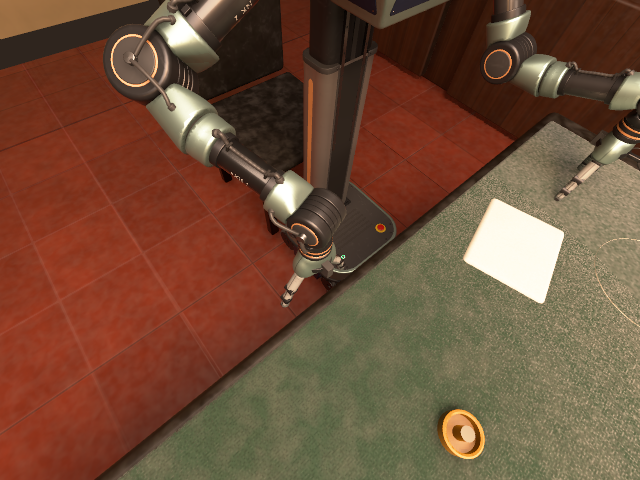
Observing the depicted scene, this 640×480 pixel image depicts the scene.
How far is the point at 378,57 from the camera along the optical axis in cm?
258.4

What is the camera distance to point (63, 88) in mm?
2169

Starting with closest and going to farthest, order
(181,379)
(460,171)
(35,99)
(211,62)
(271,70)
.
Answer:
(211,62)
(181,379)
(271,70)
(460,171)
(35,99)

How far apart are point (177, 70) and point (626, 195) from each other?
1.065 meters

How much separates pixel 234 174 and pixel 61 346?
4.701ft

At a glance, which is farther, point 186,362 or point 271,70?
point 271,70

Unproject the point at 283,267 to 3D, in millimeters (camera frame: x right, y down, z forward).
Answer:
(-188, 141, 1544)

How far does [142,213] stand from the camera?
1.666 metres

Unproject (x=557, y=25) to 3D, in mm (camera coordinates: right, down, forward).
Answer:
(1260, -1138, 1593)

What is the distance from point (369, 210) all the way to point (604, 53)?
144.3cm

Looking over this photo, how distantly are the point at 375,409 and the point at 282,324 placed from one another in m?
0.938

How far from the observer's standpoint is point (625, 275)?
66.0 centimetres

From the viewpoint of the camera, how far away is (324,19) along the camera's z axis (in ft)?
2.282

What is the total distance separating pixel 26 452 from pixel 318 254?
4.815ft

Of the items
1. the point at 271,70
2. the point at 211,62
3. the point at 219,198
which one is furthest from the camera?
the point at 219,198

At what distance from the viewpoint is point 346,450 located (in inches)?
18.68

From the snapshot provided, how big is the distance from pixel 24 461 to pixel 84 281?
708 mm

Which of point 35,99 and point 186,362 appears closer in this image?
point 186,362

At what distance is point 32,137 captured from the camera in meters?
1.912

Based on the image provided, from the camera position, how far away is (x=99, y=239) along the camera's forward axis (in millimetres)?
1572

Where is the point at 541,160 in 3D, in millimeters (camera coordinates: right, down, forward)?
(613, -220, 830)

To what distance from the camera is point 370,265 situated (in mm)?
662

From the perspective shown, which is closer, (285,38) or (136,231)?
(136,231)
